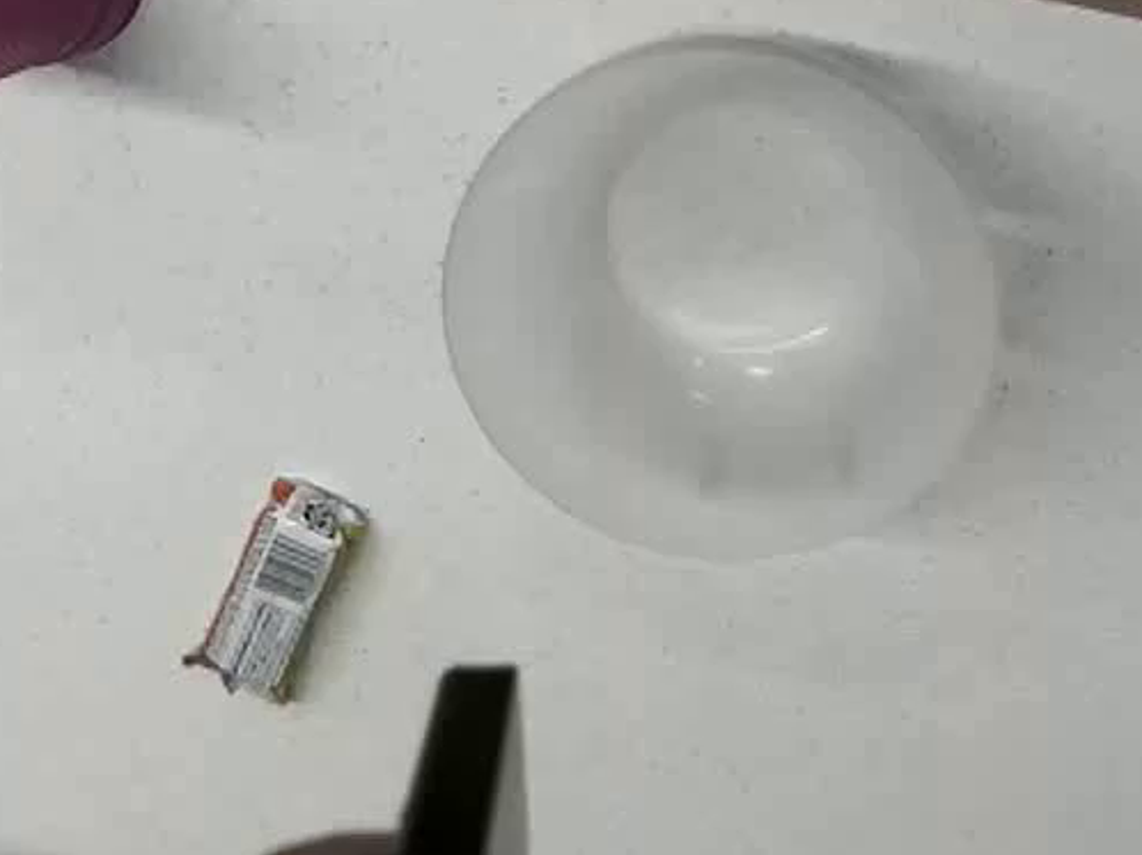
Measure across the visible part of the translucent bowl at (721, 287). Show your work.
Actual size ≈ 19.5 cm
Opposite edges: (446, 297), (998, 297)
Size in pixels = 998 - 446 = 552 px
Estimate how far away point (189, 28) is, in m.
0.649
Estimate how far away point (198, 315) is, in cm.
71.7
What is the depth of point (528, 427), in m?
0.640
